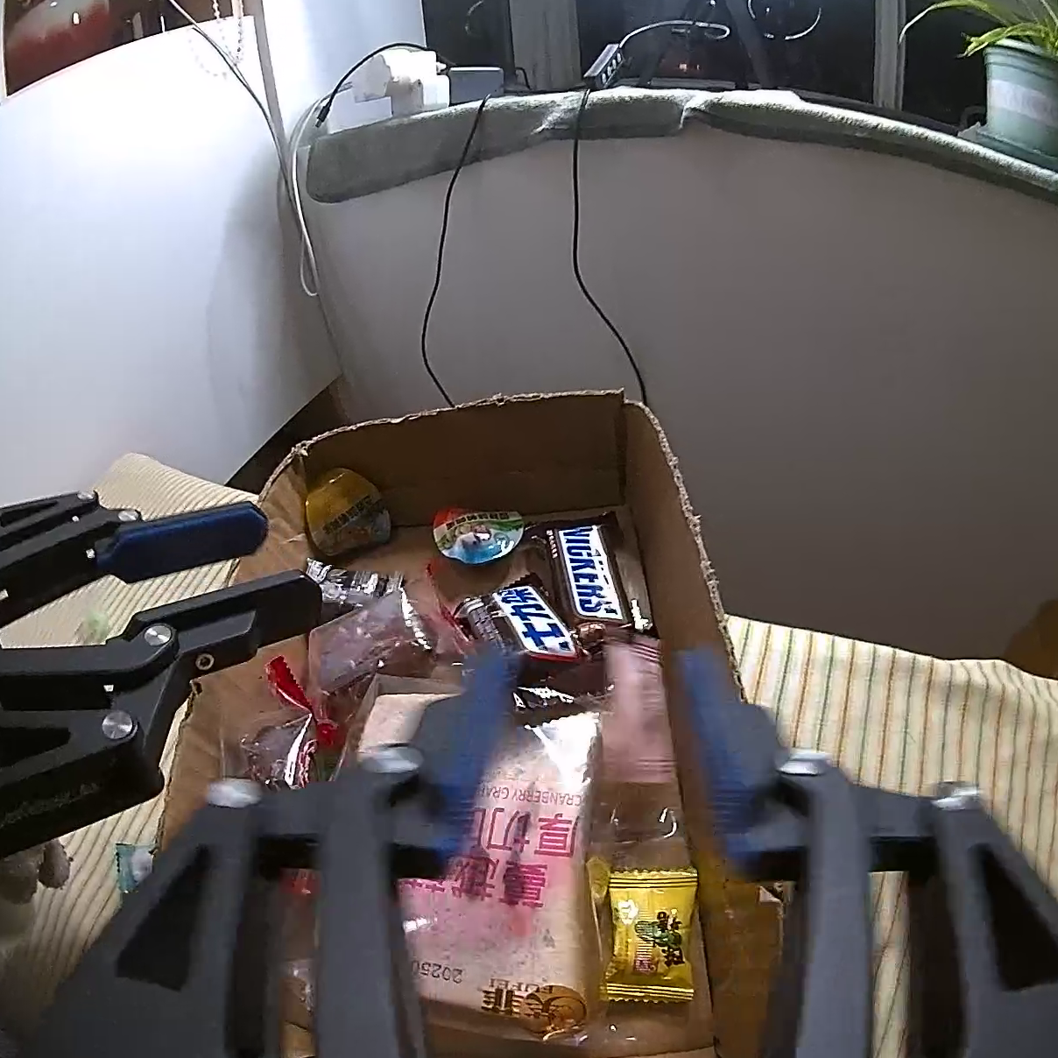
> Which of the round foil-lidded jelly cup seen at (478, 534) or the small yellow pillow-shaped candy seen at (651, 937) does not have the other one to its right, from the camera's view?
the small yellow pillow-shaped candy
> If the arm drove the camera straight at either of the small yellow pillow-shaped candy seen at (651, 937) or the round foil-lidded jelly cup seen at (478, 534) at the same speed, which would leave less time to stop before impact?
the small yellow pillow-shaped candy
> Of the statements the round foil-lidded jelly cup seen at (478, 534) is nearer or the small yellow pillow-shaped candy seen at (651, 937) is nearer, regarding closeness to the lens, which one holds?
the small yellow pillow-shaped candy is nearer
> Scanning this photo from bottom to top, which of the small yellow pillow-shaped candy seen at (651, 937) or the yellow domed cup seen at (344, 512) do you reach last?
the yellow domed cup
> Which direction, right or left as seen in the image, should the small yellow pillow-shaped candy seen at (651, 937) be nudged to get it closer to the yellow domed cup seen at (344, 512)?
left
